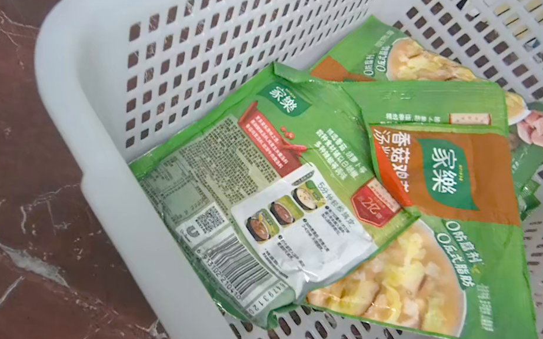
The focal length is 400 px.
How far does the camera sit from the white basket at (x=75, y=93)?
about 122 millimeters
Measured from the camera, is the spot at pixel (x=117, y=103) farther than the spot at pixel (x=470, y=7)?
no
If I'm looking through this camera, how far away is the spot at pixel (x=517, y=275)?
about 244 millimeters
What's the camera's distance to the spot at pixel (x=146, y=257)?
about 116 millimeters
What's the as-the-crow-flies distance from the white basket at (x=75, y=93) to the spot at pixel (x=241, y=325)?
about 156 millimeters
Judge whether the spot at pixel (x=225, y=259) lies more than 300 millimeters away from the camera.
no
What depth would a depth sensor at the camera report for the spot at pixel (x=446, y=67)?
about 339 millimeters
How much distance separates the camera from the spot at pixel (x=241, y=325)?
about 224 millimeters
